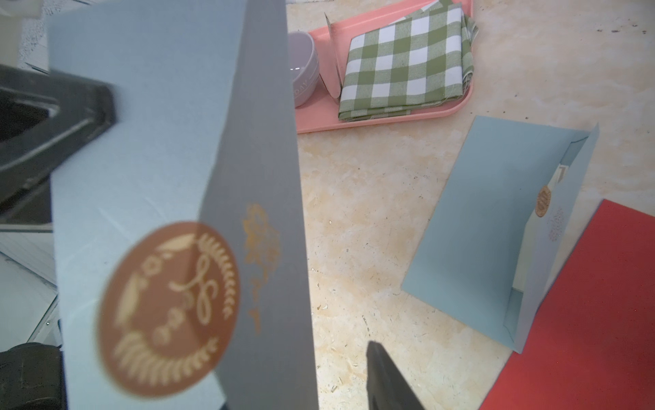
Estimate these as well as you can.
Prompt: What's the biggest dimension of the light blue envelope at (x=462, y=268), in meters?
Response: 0.215m

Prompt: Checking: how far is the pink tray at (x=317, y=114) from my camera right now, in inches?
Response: 14.7in

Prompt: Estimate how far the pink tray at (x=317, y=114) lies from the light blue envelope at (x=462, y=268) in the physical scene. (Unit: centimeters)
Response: 29.0cm

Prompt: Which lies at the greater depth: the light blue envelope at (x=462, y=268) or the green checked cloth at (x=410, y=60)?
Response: the green checked cloth

